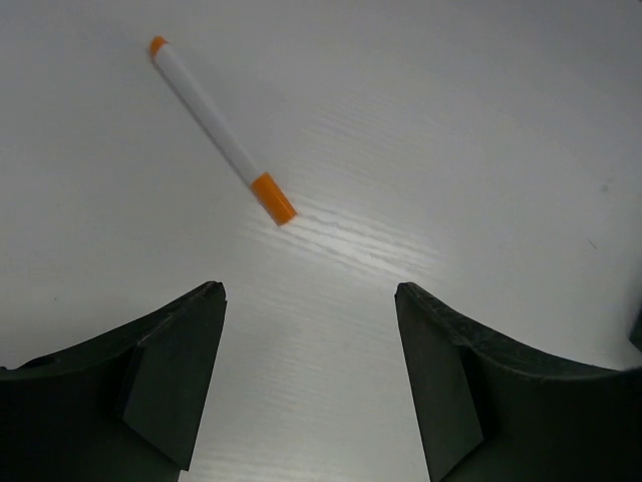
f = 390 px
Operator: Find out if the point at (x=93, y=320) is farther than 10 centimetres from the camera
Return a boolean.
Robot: True
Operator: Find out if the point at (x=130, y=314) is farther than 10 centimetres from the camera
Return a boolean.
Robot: True
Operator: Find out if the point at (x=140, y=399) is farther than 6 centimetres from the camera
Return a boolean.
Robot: True
